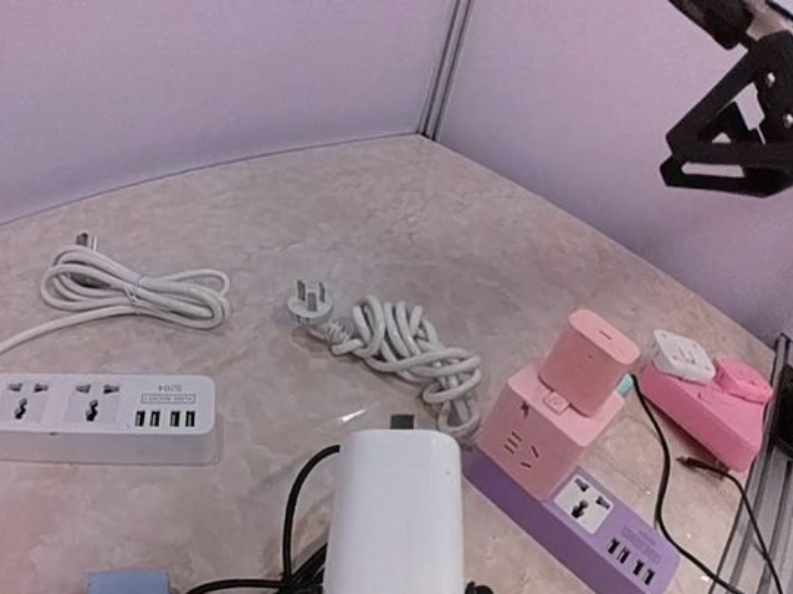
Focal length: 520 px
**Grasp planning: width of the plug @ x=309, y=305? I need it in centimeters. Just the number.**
3.4

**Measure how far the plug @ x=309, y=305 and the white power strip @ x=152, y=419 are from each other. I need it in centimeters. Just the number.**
14.8

